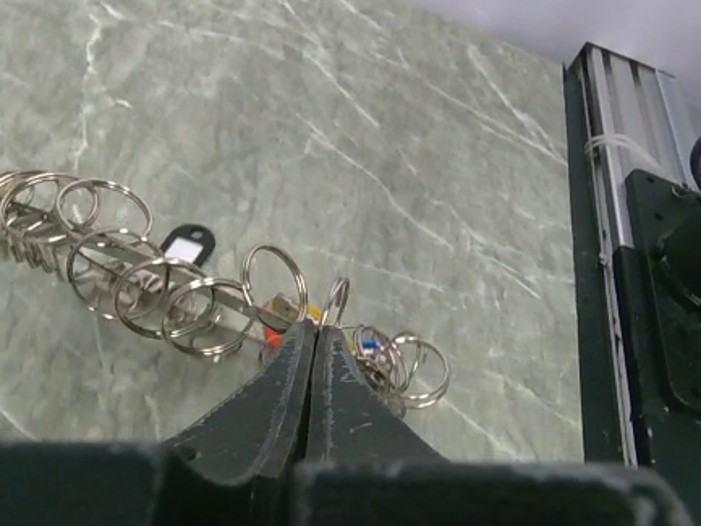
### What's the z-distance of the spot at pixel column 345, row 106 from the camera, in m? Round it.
0.42 meters

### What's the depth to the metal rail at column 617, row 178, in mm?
460 millimeters

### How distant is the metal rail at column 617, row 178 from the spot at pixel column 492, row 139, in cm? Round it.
10 centimeters

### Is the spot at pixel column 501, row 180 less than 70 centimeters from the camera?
yes

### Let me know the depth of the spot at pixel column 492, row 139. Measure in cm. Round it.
44 centimeters

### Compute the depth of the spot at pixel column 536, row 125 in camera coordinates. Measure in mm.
476 millimeters

